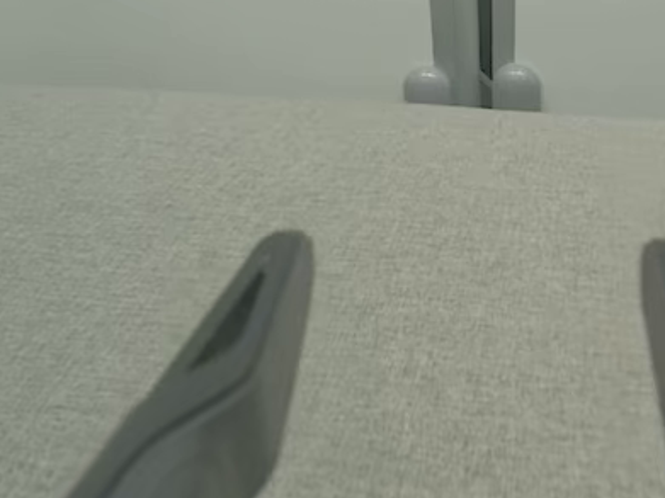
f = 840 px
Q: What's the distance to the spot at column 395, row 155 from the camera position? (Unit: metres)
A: 0.316 metres
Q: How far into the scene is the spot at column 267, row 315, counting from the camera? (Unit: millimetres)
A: 90 millimetres
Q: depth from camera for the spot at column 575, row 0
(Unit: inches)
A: 22.8 inches
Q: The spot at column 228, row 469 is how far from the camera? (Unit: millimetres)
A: 82 millimetres
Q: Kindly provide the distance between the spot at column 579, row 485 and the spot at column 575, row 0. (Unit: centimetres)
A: 47.6 centimetres
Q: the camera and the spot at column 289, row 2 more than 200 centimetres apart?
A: no
